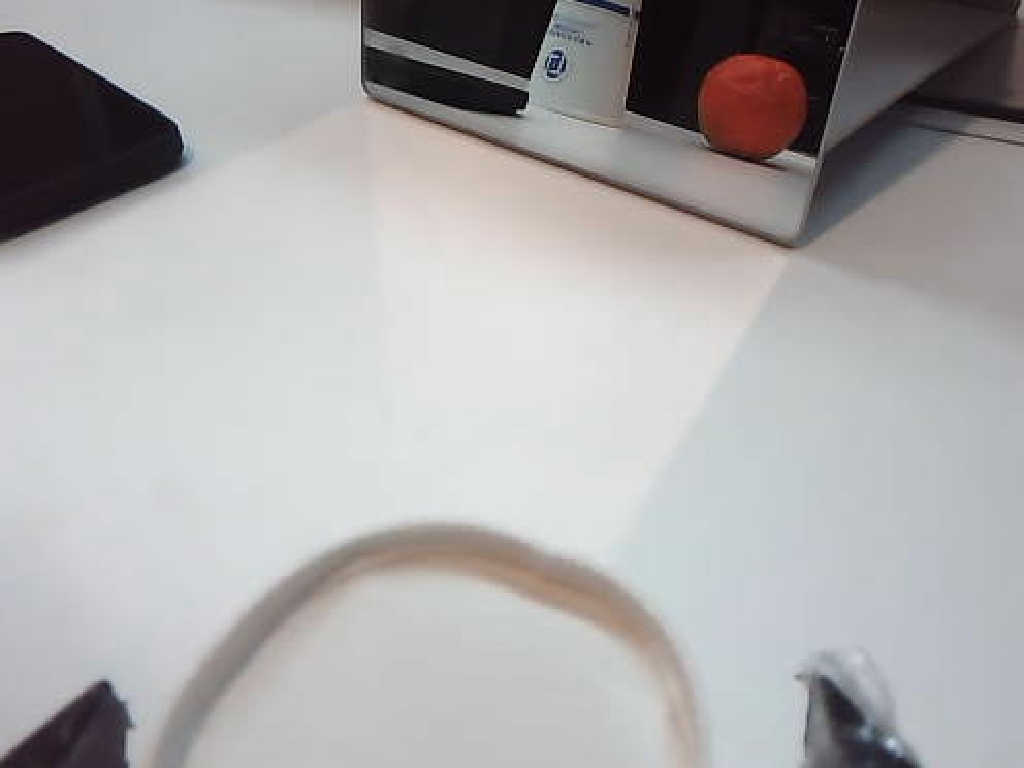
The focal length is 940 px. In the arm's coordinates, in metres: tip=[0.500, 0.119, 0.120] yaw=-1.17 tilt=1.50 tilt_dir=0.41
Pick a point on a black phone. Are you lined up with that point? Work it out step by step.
Black phone: at (13, 129)
Spot straight below the gripper: below the picture
Offset right in the picture ≈ -0.202 m
Offset up in the picture ≈ 0.267 m
Picture right, in the arm's axes = (cos(yaw), sin(yaw)) = (cos(-1.17), sin(-1.17)) = (0.390, -0.921)
Picture up, in the arm's axes = (-sin(yaw), cos(yaw)) = (0.921, 0.390)
Move = offset right × picture right + offset up × picture up = -0.202 × (0.390, -0.921) + 0.267 × (0.921, 0.390) = (0.167, 0.290) m
Target = tip + move = (0.500, 0.119) + (0.167, 0.290) = (0.667, 0.409) m
Length of the move = √(0.167² + 0.290²) = 0.335 m
Lined up (within 0.02 m)? 0.335 ≥ 0.02, so no
